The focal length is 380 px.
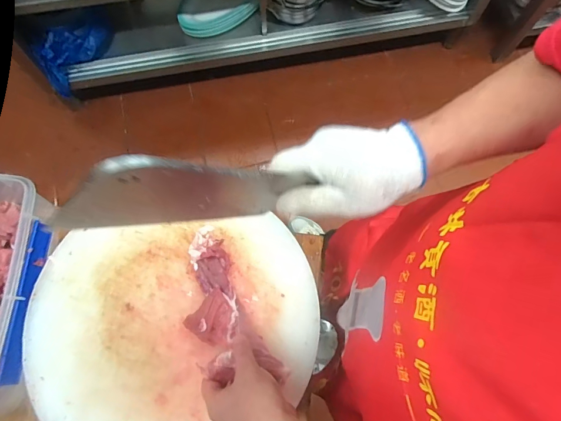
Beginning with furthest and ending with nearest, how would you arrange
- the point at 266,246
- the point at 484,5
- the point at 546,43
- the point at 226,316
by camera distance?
the point at 484,5 > the point at 266,246 > the point at 226,316 > the point at 546,43

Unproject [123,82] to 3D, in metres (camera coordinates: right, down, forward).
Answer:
(-0.662, -0.539, 1.579)

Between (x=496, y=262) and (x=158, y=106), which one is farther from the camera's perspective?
(x=158, y=106)

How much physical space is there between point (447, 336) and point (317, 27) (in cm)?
150.4

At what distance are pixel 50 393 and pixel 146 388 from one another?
0.132 metres

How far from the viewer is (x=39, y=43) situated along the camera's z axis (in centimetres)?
142.8

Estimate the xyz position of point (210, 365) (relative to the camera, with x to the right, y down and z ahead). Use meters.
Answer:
(-0.087, 0.191, 0.462)

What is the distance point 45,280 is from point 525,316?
59.3cm

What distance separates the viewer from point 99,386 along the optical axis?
0.515m

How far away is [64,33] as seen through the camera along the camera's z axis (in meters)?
1.375

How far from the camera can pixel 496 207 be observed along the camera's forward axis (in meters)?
0.264

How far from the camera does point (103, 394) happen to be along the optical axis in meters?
0.512

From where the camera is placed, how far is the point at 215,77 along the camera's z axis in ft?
5.377

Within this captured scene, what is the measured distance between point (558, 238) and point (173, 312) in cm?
47.7

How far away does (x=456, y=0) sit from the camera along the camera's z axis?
4.677ft

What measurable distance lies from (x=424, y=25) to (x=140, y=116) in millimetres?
1255

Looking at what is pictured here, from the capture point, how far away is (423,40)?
65.54 inches

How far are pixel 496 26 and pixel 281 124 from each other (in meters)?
0.992

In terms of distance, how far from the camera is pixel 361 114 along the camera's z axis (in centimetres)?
153.0

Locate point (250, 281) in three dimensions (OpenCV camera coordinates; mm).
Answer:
(-44, 106, 554)

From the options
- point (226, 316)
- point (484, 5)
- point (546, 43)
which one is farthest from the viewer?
point (484, 5)

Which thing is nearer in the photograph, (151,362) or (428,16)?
(151,362)

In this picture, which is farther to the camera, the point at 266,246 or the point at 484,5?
the point at 484,5
